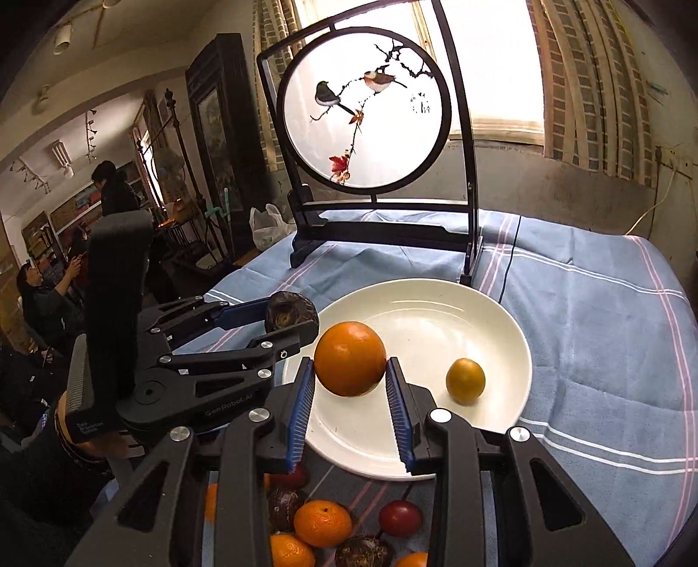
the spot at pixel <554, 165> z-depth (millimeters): 672
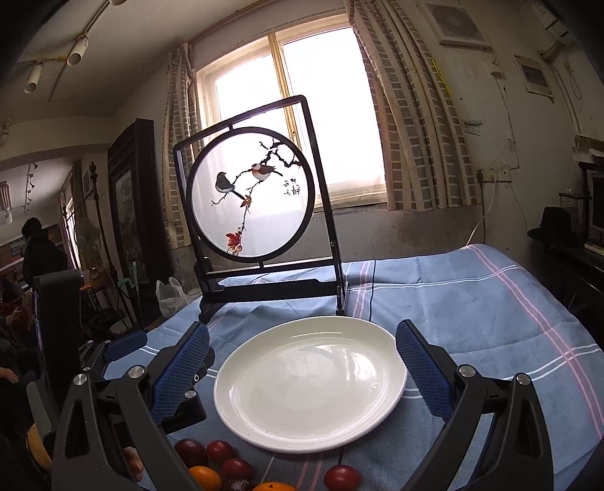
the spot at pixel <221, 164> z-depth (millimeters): 465
